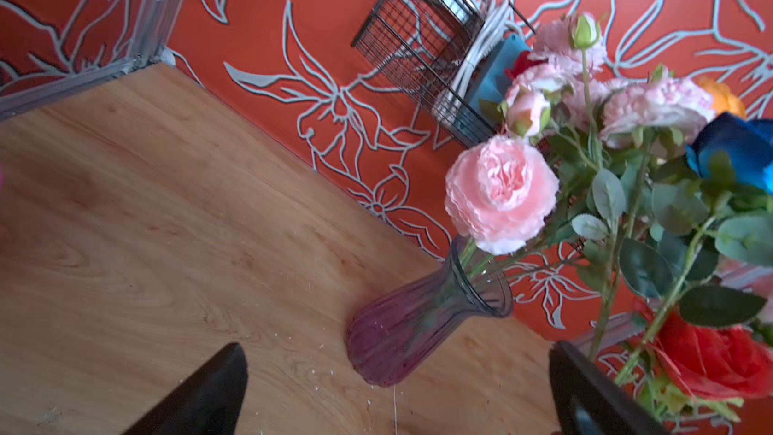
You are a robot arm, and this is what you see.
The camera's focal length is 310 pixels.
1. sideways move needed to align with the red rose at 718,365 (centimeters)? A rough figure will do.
right 20 cm
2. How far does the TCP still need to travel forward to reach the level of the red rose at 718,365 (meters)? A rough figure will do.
~0.06 m
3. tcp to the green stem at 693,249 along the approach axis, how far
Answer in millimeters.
~107 mm
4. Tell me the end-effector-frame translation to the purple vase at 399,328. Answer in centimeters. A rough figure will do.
right 1 cm; down 24 cm; forward 21 cm
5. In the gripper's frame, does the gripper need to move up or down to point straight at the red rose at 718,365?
down
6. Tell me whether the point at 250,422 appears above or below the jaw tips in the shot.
below
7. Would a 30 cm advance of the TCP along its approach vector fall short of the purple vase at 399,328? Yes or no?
no
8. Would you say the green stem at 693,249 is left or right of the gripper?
right
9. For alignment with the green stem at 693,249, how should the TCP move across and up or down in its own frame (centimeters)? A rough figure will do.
right 21 cm; down 5 cm
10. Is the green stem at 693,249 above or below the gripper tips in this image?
above
